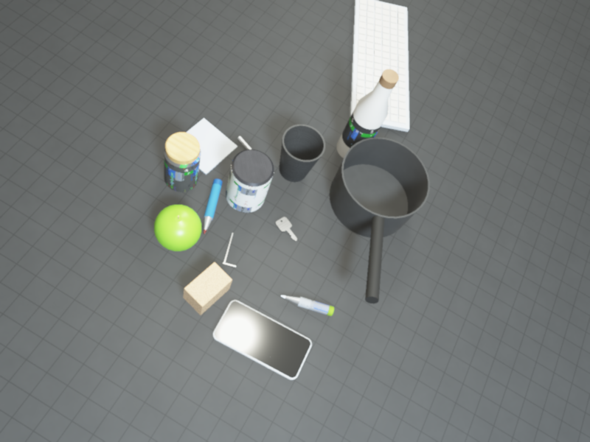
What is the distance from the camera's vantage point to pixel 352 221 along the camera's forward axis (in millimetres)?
1038

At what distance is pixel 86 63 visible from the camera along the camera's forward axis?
3.620ft

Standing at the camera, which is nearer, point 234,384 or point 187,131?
point 234,384

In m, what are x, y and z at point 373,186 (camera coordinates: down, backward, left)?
(-0.069, -1.117, -0.157)

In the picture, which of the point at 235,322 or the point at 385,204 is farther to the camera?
the point at 385,204

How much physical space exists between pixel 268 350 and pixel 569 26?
3.891 feet

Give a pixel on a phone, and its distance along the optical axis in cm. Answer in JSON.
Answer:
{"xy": [262, 339], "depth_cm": 93.5}

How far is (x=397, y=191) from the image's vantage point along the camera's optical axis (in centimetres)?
112.4

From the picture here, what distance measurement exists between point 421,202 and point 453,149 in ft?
0.784

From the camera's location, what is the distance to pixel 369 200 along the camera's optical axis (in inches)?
43.34

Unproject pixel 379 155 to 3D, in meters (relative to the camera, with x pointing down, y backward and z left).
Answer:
(-0.131, -1.104, -0.167)

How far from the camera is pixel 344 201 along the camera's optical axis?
3.338 feet

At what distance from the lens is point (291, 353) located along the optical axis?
3.066ft

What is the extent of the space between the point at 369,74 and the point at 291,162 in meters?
0.349

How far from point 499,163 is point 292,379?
664 millimetres

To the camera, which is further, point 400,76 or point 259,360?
point 400,76

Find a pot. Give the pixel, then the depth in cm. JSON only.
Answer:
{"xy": [380, 190], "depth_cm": 111.6}

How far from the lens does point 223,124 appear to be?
111.0 cm

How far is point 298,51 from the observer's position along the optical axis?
1.232 meters
